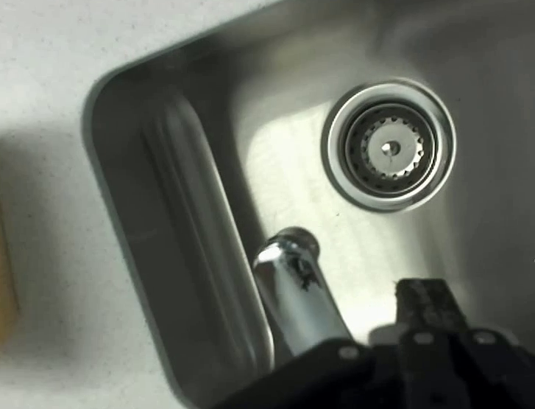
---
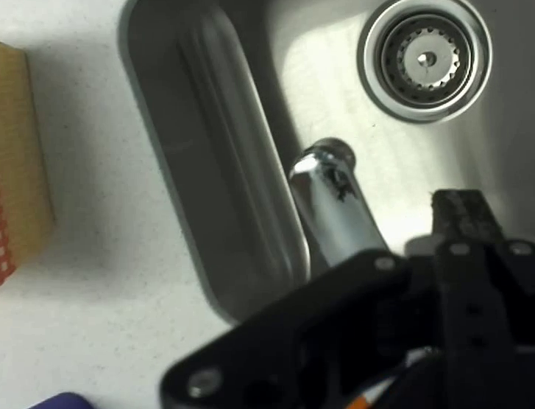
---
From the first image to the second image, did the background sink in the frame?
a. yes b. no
b. no
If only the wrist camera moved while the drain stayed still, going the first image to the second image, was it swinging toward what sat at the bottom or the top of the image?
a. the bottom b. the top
a. the bottom
